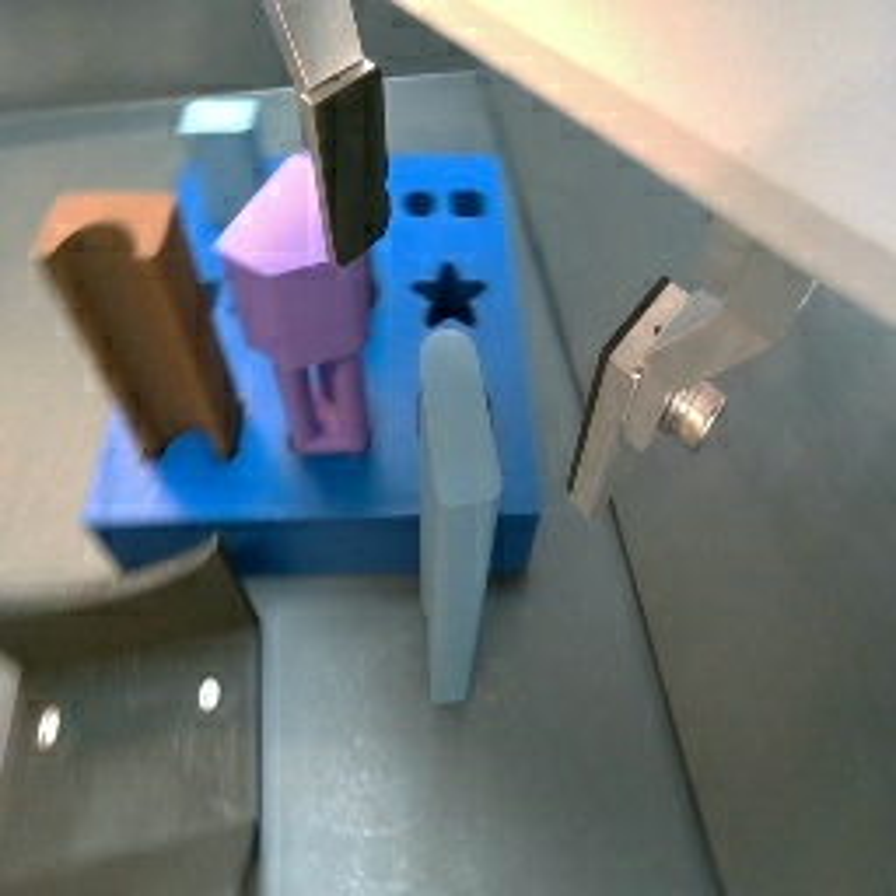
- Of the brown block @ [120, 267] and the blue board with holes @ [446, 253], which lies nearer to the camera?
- The brown block
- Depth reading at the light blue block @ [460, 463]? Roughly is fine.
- 16 centimeters
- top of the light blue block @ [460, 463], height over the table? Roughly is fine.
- 15 centimeters
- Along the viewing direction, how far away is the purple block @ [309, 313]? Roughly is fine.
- 21 centimeters
